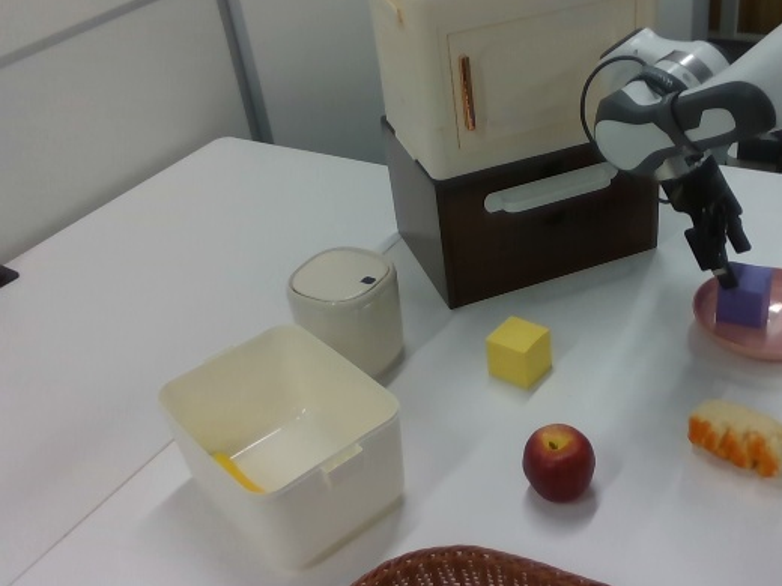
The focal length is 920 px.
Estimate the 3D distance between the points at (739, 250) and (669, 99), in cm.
39.1
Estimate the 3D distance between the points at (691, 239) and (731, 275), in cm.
7.9
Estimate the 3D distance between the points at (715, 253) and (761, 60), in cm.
35.1
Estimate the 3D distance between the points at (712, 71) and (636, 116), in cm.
11.8
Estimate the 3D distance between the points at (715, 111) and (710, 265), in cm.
31.5
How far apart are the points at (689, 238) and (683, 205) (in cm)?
4.6
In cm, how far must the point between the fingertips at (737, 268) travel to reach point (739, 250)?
4.4
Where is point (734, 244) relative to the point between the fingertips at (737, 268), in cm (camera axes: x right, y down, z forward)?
0.5, -3.2, 3.3
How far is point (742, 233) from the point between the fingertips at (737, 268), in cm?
5.2
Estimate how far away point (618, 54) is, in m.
1.099
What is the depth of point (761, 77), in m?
0.850
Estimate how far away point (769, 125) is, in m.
0.869
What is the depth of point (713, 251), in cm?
114.9
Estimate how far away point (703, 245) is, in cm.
115.3
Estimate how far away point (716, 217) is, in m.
1.181
